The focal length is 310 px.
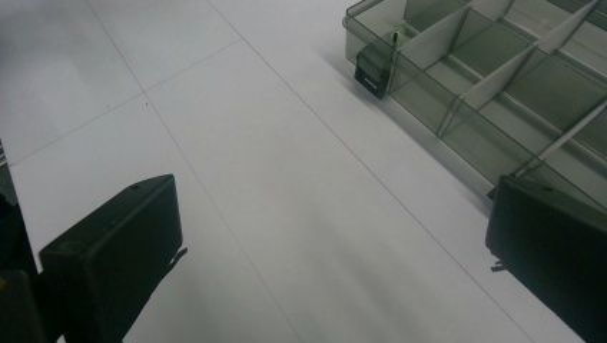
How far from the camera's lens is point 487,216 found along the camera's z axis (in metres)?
0.18

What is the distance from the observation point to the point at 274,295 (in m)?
0.17

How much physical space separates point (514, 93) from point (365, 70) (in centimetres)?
10.3

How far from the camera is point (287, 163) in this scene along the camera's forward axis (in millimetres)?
207

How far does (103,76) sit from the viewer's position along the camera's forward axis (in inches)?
10.09

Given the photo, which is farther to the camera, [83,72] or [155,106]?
[83,72]

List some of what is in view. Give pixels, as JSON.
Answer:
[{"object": "box", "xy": [500, 86]}]

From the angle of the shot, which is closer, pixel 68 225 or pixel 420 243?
pixel 420 243

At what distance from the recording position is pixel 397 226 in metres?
0.18

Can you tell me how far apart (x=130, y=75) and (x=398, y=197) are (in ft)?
0.76

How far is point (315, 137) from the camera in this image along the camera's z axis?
214mm

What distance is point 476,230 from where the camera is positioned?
17.7 cm

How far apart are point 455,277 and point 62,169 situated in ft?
0.87

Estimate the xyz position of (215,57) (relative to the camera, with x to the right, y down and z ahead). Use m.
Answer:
(-0.072, -0.095, 0.256)

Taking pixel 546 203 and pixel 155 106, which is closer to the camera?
pixel 546 203

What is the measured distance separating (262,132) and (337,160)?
5.7 cm

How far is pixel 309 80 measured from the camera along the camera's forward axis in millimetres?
237

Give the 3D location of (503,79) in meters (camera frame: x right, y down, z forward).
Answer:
(0.126, -0.058, 0.193)
